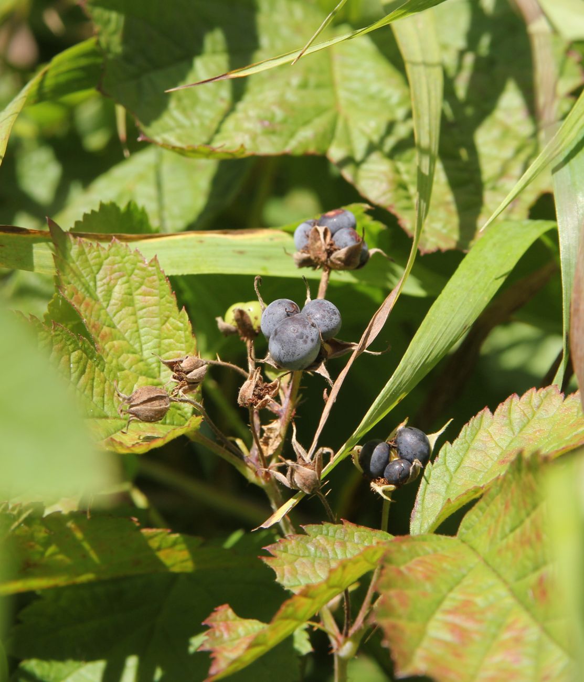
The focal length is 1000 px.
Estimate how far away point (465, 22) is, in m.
0.307
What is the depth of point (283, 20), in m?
0.313
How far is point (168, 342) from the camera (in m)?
0.233
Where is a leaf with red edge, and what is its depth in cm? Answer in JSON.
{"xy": [117, 338], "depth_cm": 23.1}
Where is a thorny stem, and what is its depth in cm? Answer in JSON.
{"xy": [288, 408], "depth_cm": 22.1}
